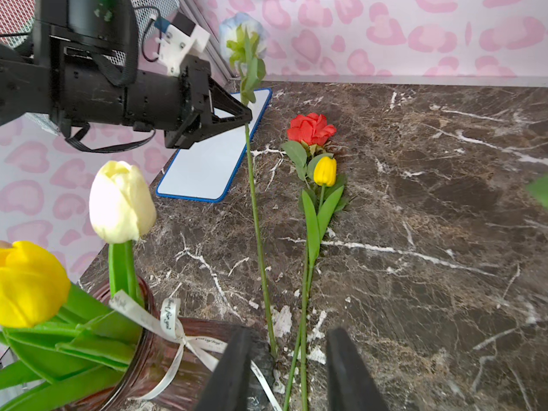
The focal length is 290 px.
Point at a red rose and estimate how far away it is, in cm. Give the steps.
Pixel: (309, 130)
Edge pixels: (290, 123), (334, 135)
Size in the image = sqrt((334 - 290)^2 + (135 - 123)^2) = 46 px
Actual size: about 8.2 cm
Depth = focal length * actual size / size in the image = 290 * 8.2 / 46 = 51.7 cm
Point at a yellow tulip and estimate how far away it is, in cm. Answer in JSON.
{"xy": [13, 281], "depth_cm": 13.0}
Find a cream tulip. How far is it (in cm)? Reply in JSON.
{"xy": [121, 207], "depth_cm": 16.6}
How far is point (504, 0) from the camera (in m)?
0.397
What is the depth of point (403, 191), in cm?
41.9
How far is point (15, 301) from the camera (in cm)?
13.3
